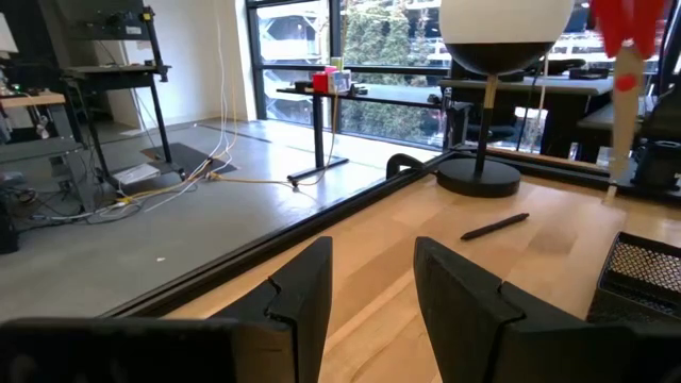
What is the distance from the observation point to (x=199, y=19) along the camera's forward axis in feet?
13.557

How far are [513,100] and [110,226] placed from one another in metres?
2.407

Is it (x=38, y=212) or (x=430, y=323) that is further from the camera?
(x=38, y=212)

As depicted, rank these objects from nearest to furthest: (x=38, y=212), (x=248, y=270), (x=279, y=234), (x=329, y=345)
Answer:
(x=329, y=345) < (x=248, y=270) < (x=279, y=234) < (x=38, y=212)

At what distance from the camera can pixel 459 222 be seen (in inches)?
20.48

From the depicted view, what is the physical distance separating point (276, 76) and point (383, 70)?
1566mm

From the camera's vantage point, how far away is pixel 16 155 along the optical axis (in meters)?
2.072

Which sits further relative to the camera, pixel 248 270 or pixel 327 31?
pixel 327 31

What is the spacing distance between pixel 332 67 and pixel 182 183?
1.582 m

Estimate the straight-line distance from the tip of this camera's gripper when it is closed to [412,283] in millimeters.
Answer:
292

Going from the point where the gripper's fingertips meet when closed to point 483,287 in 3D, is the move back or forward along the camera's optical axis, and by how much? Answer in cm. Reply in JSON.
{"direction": "back", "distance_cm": 3.8}

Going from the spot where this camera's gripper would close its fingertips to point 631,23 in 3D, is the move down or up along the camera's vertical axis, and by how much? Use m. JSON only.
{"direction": "up", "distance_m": 0.115}

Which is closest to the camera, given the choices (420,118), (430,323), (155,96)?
(430,323)

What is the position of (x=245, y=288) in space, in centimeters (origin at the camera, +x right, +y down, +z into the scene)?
(-10.5, 10.0, 36.5)

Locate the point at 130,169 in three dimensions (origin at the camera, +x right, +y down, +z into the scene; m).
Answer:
(-1.810, -0.212, 2.894)

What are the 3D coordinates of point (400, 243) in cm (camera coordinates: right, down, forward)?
(7.7, 6.5, 46.4)

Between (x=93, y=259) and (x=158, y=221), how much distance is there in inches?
17.93

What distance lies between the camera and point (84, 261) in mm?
1849

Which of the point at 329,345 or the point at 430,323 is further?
the point at 329,345

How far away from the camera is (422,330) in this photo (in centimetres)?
31.9

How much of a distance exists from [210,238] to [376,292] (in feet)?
6.248

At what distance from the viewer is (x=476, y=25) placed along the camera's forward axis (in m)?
0.506

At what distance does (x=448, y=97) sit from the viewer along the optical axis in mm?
1194

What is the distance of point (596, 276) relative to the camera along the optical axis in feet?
1.310

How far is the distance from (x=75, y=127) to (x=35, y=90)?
29.7 cm

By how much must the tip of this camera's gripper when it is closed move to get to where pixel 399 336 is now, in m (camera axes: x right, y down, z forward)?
(0.040, 0.110, 0.201)

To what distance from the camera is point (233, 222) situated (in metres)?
2.253
